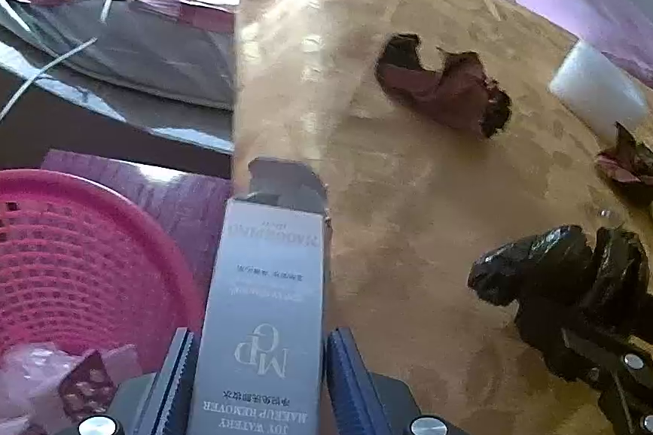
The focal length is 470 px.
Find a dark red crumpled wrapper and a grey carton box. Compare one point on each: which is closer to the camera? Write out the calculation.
Dark red crumpled wrapper: at (443, 90), depth: about 21.8 cm
Grey carton box: at (260, 376), depth: about 10.1 cm
Compare the depths: 10.1 < 21.8
Closer to the camera: grey carton box
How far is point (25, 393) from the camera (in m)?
0.274
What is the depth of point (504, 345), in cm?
16.4
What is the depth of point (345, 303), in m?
0.162
